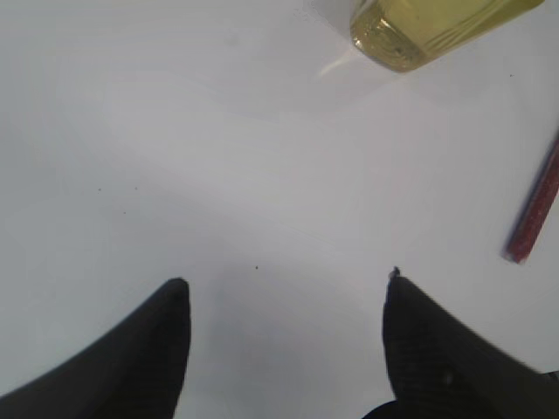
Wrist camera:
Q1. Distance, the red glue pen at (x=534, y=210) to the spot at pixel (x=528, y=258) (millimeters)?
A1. 38

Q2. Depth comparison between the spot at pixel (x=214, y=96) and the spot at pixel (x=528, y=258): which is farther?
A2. spot at pixel (x=528, y=258)

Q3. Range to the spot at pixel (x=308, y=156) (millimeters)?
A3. 300

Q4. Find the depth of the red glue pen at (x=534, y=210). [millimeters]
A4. 328

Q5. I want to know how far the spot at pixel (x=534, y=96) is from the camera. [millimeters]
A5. 332

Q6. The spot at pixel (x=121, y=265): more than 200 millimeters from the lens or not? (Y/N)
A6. Y

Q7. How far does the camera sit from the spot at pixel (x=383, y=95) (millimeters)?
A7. 309

